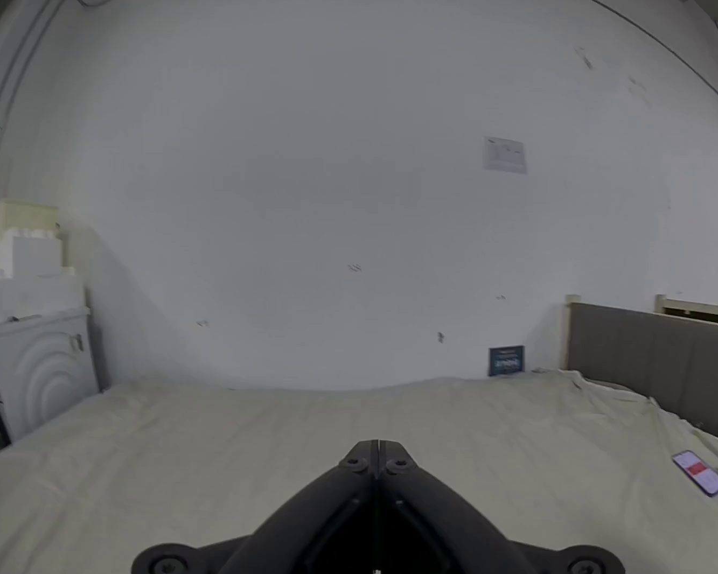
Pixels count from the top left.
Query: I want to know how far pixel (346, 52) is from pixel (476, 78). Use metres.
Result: 0.616 metres
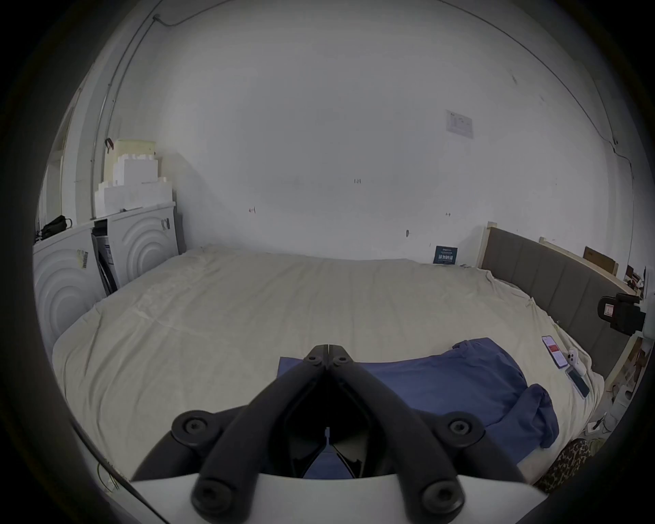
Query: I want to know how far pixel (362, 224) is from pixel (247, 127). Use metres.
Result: 0.960 metres
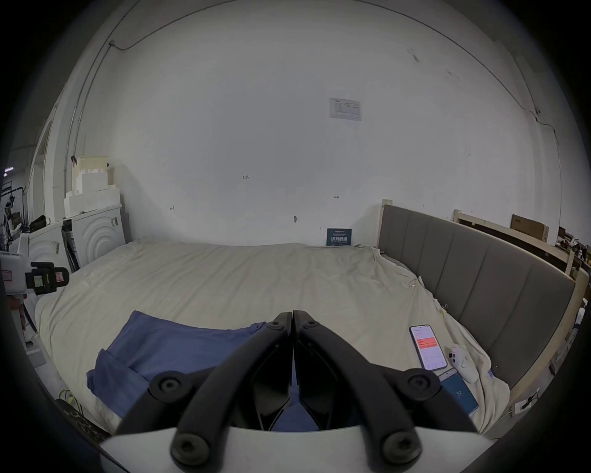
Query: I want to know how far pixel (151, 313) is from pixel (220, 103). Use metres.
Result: 1.324 metres
